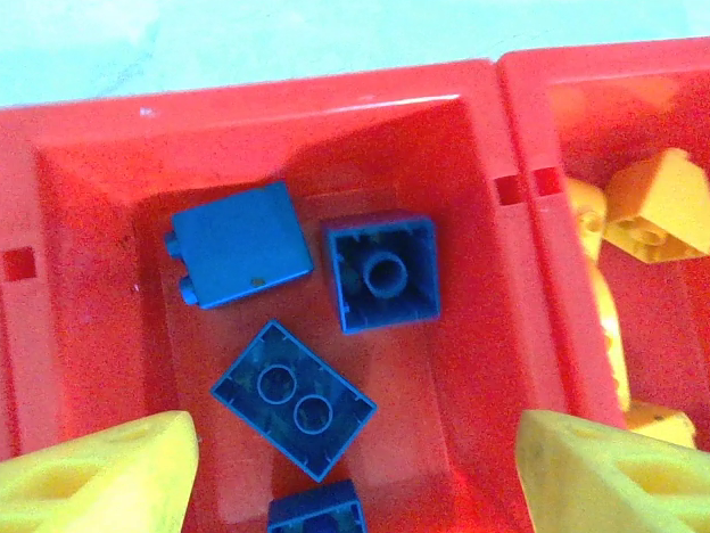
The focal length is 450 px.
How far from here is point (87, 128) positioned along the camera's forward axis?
0.320ft

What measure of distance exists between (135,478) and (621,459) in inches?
2.99

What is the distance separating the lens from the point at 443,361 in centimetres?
16.3

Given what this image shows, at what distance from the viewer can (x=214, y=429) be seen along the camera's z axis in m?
0.166

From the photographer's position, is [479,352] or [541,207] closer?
[541,207]

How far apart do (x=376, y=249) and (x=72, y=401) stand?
91mm

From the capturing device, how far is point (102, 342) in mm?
115

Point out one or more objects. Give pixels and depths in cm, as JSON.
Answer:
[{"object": "red bins", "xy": [512, 260], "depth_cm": 10.8}]

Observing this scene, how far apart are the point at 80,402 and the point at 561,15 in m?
0.238

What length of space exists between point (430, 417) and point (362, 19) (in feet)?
0.552

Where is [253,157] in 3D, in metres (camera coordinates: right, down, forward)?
(-0.029, -0.030, 0.125)

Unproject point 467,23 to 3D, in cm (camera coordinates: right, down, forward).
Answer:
(5.0, -10.8, 19.7)

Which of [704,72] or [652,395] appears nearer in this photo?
[704,72]

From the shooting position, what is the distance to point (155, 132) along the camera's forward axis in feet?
0.327

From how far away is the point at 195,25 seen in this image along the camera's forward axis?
18.2cm

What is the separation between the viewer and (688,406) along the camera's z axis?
7.54 inches

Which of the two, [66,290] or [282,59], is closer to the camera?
[66,290]

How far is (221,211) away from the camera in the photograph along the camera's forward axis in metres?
0.143
